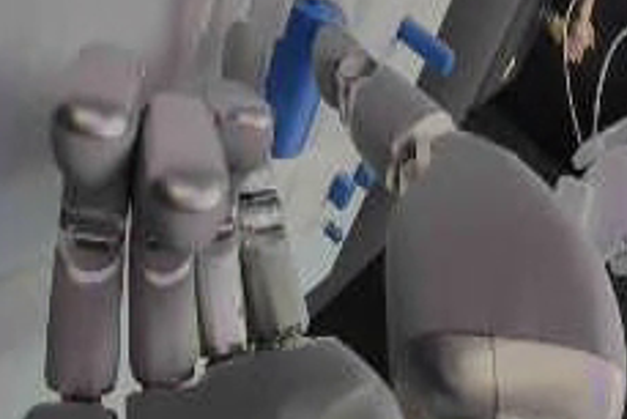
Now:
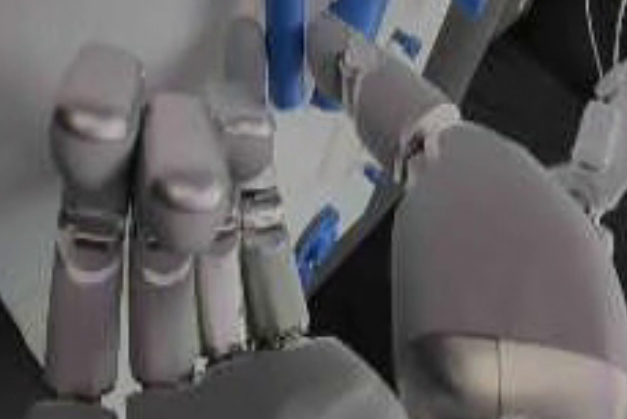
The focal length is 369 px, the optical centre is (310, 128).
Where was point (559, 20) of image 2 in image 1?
[541, 91]
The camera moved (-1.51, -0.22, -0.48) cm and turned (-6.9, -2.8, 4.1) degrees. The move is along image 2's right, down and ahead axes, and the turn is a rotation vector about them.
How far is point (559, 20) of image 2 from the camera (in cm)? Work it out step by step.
In image 1: (541, 91)
Lens distortion: too large to triangulate
Depth by eye ≈ 242.8 cm
